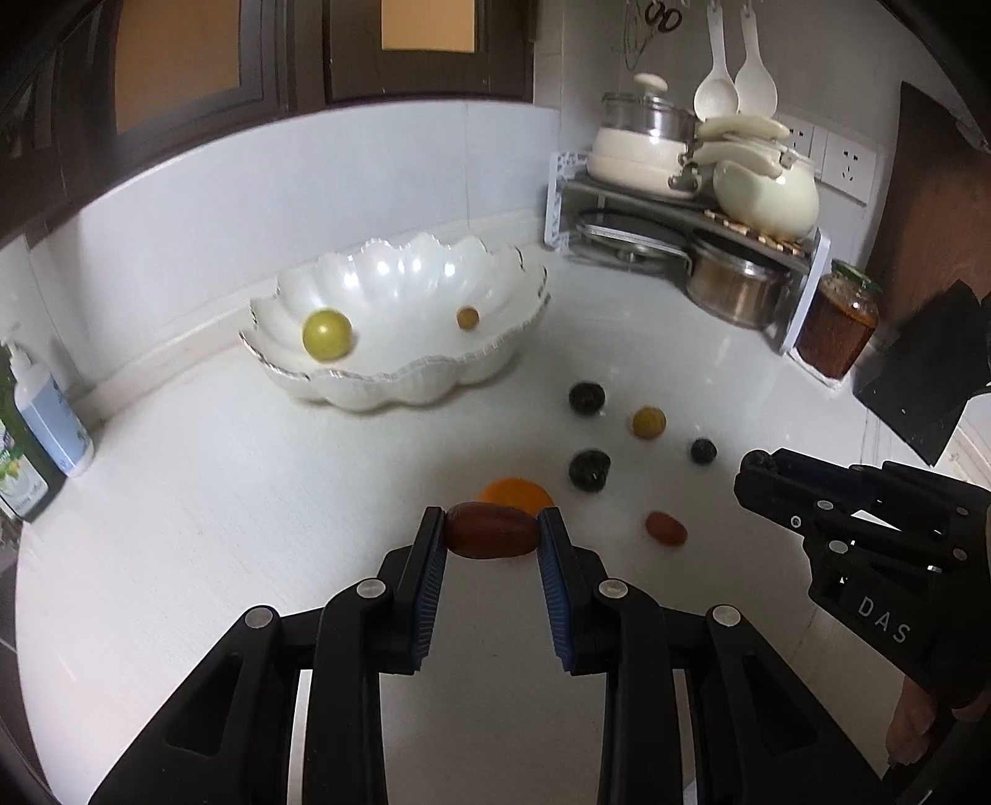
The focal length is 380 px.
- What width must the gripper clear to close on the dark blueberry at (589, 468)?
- The real width of the dark blueberry at (589, 468) is roughly 0.026 m.
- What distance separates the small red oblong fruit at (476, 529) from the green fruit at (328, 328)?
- The green fruit at (328, 328) lies at a distance from the small red oblong fruit at (476, 529) of about 0.273 m.
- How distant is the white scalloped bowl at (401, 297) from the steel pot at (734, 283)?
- The direct distance between the steel pot at (734, 283) and the white scalloped bowl at (401, 297) works out to 0.419 m.
